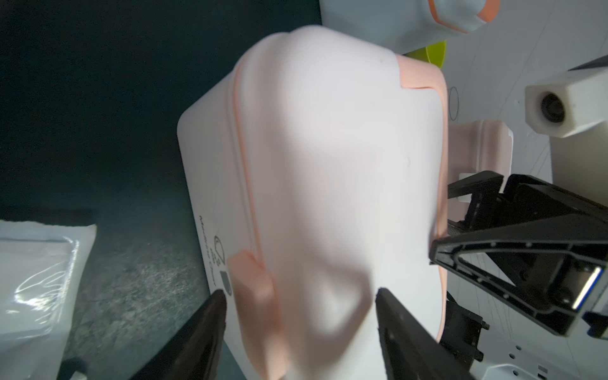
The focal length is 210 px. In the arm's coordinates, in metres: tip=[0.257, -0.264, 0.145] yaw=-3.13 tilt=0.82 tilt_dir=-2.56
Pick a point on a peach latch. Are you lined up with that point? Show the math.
Peach latch: pixel (252, 286)
Going straight down, the gripper lands at: (301, 305)
Offset right in the picture ≈ -0.020 m
Offset up in the picture ≈ 0.012 m
Picture right, in the arm's axes = (cos(yaw), sin(yaw)) = (cos(-3.13), sin(-3.13)) = (-1.000, -0.012)
Picture up, in the arm's axes = (-sin(yaw), cos(yaw)) = (0.012, -1.000)
Move = offset right · picture right + offset up · picture up = -0.020 · (-1.000, -0.012) + 0.012 · (0.012, -1.000) = (0.020, -0.012) m
Goal = tip + move = (0.257, -0.264) + (0.020, -0.012) = (0.277, -0.276) m
Distance to move = √(0.020² + (-0.012)²) = 0.023 m
Lined up (within 0.02 m)? 0.023 ≥ 0.02, so no
